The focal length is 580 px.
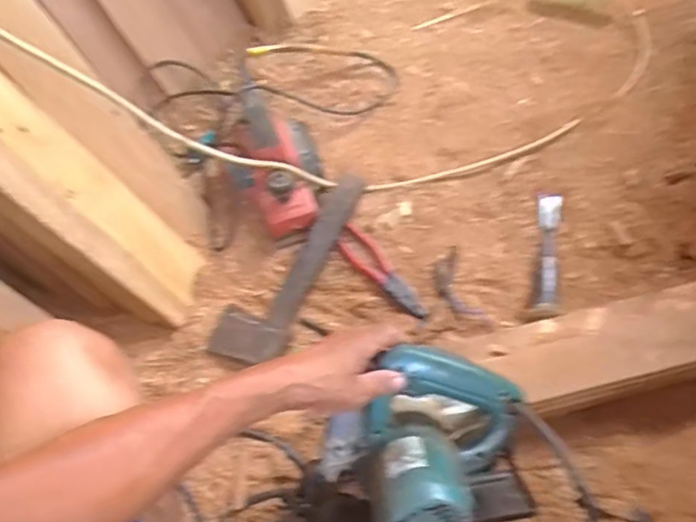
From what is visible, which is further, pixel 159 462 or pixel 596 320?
pixel 596 320

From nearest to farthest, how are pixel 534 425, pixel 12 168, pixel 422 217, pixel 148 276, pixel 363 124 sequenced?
pixel 12 168, pixel 534 425, pixel 148 276, pixel 422 217, pixel 363 124

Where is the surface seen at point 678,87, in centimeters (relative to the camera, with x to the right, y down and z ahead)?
(60.7, -31.7, 106.4)

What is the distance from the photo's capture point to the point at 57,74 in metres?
0.685

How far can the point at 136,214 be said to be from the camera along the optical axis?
792mm

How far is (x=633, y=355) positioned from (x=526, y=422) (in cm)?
15.9

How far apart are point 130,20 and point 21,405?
975mm

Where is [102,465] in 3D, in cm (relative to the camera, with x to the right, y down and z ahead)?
(-17.9, 15.0, 41.8)

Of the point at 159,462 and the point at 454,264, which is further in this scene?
the point at 454,264

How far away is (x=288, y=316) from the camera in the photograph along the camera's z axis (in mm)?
844

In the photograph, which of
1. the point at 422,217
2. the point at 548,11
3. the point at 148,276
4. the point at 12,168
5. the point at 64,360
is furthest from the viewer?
the point at 548,11

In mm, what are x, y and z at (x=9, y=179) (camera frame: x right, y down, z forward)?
(-375, -90, 644)

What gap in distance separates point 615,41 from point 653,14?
132 millimetres

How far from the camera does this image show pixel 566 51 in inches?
44.45

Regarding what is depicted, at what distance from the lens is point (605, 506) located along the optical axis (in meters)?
0.670

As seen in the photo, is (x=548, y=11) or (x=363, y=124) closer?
(x=363, y=124)

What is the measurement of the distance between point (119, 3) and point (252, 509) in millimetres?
979

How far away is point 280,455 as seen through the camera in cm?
74.3

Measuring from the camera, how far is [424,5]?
1216 millimetres

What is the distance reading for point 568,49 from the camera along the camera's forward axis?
44.60 inches

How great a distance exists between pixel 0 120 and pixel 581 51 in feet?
3.263

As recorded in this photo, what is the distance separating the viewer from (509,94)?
1066mm

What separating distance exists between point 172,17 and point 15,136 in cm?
64.4
